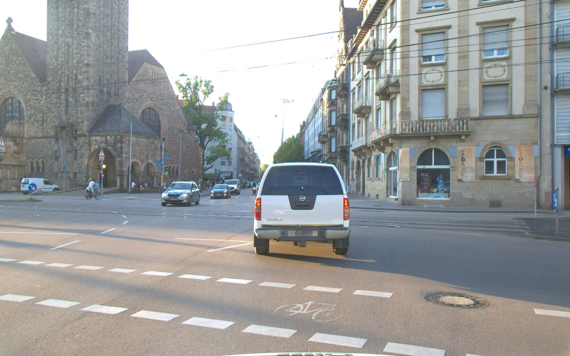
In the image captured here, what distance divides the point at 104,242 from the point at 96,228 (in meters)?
3.80

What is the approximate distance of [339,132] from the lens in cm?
6513

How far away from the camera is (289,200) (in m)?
8.36

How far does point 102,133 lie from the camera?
190 feet

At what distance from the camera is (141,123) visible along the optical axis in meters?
61.8

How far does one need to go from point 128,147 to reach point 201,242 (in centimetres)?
4888

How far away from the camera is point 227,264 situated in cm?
866

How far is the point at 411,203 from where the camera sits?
109 ft

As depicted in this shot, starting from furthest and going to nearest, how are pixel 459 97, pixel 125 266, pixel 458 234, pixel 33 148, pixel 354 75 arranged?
pixel 33 148, pixel 354 75, pixel 459 97, pixel 458 234, pixel 125 266

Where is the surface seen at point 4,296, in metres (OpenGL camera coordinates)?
(-3.80, -1.54, -6.38)

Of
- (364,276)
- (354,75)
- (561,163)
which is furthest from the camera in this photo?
(354,75)

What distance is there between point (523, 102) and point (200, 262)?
27.8 meters

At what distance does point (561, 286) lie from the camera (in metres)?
7.01

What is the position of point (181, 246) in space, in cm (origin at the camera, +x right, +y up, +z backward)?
(-250, -157, -1103)

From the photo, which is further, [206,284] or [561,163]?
[561,163]

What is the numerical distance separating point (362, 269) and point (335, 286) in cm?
132

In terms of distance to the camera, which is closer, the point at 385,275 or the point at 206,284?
the point at 206,284

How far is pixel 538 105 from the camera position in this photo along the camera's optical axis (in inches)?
1186

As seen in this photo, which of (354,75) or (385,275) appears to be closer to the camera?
(385,275)

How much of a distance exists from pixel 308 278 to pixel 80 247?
604 cm

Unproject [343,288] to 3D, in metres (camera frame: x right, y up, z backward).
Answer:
(0.76, -1.53, -6.78)

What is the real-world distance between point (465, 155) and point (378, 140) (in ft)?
22.6

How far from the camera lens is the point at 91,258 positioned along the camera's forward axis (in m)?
9.54
